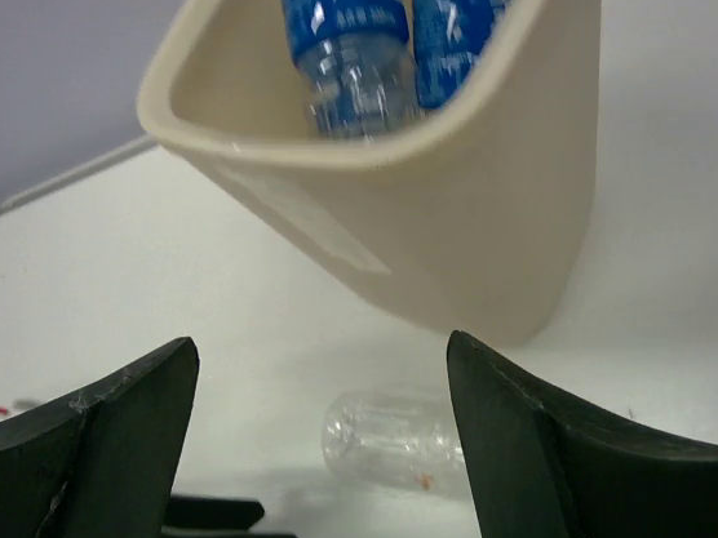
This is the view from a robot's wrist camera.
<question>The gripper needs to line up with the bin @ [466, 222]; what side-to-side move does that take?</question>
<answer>62 millimetres to the right</answer>
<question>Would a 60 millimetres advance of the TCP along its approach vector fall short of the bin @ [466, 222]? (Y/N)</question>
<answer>Y</answer>
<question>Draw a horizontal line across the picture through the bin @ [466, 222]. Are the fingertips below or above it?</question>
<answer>below</answer>
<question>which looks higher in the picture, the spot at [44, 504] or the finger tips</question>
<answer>the finger tips</answer>
